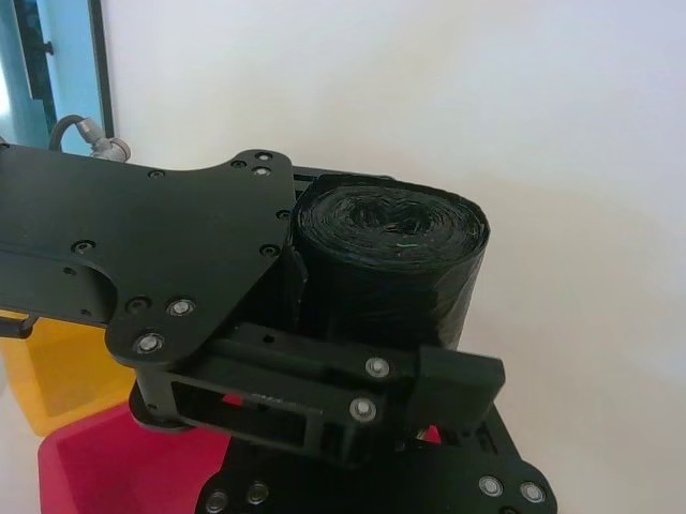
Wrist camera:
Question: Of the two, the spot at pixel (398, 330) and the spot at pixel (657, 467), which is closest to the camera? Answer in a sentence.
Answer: It looks like the spot at pixel (398, 330) is nearer.

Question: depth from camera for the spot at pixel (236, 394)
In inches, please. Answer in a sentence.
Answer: That's 3.1 inches.

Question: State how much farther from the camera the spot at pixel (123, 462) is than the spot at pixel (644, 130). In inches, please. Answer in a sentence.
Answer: The spot at pixel (123, 462) is 4.5 inches farther back.

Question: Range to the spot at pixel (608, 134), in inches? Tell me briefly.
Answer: 8.2 inches.

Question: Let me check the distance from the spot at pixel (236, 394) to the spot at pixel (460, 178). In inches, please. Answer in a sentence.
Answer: My estimate is 9.2 inches.

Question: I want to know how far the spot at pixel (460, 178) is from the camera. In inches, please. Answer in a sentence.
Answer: Its depth is about 10.9 inches.

